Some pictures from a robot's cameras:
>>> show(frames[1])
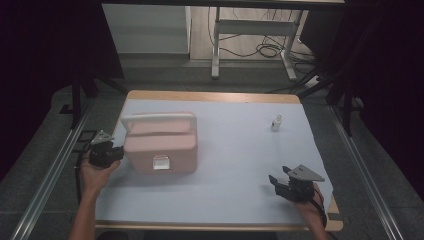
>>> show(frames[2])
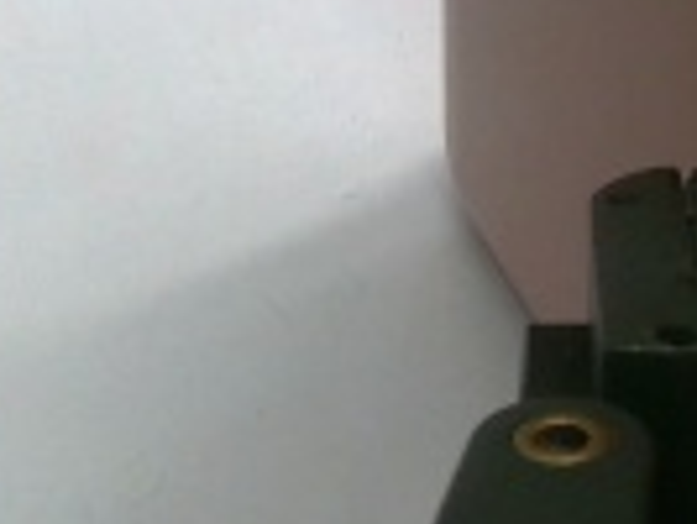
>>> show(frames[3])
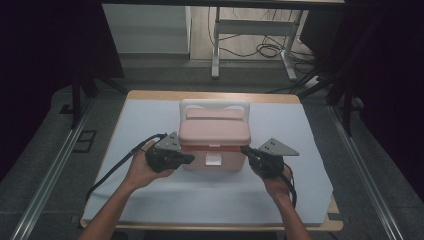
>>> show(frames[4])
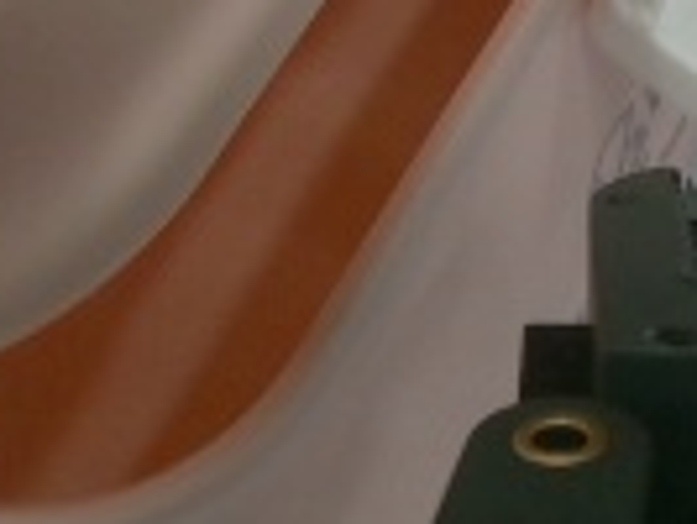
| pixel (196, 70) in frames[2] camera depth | 210 mm. |
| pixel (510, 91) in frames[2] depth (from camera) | 160 mm. |
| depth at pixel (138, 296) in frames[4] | 267 mm. |
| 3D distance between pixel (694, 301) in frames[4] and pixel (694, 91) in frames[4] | 60 mm. |
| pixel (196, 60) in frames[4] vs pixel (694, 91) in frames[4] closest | Pixel (196, 60) in frames[4]. |
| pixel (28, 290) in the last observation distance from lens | 89 mm. |
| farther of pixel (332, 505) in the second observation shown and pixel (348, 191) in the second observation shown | Pixel (348, 191) in the second observation shown. |
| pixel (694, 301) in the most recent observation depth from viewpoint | 86 mm. |
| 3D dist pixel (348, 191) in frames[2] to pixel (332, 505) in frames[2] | 55 mm. |
